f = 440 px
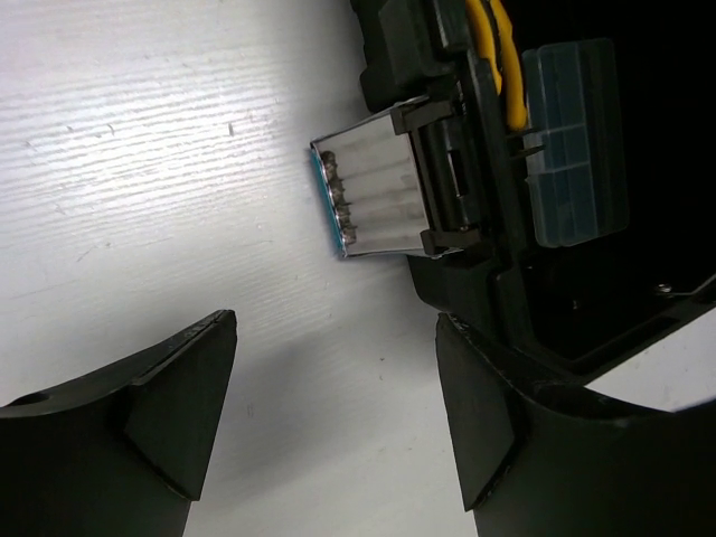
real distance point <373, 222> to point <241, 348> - 10 cm
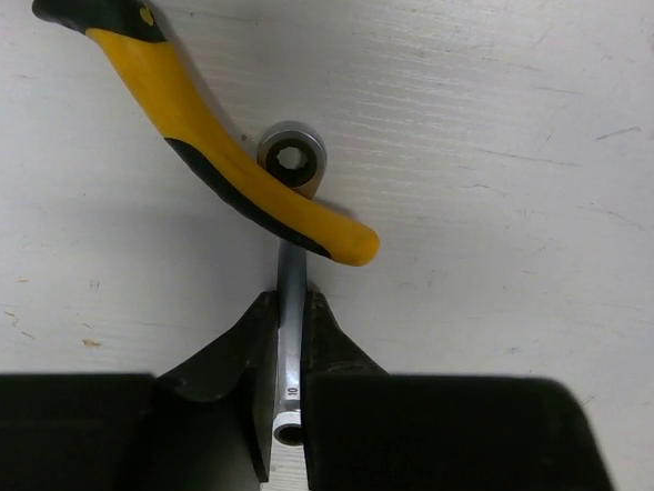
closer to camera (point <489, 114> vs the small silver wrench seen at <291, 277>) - point <489, 114>
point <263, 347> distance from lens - 10 cm
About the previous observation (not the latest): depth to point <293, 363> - 25 cm
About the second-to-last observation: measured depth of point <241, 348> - 24 cm
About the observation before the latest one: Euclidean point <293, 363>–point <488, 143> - 16 cm
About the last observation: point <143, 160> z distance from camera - 12 cm
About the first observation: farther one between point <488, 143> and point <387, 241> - point <387, 241>
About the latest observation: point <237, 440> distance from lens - 7 cm
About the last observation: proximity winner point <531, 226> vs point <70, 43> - point <70, 43>
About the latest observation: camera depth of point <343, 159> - 12 cm
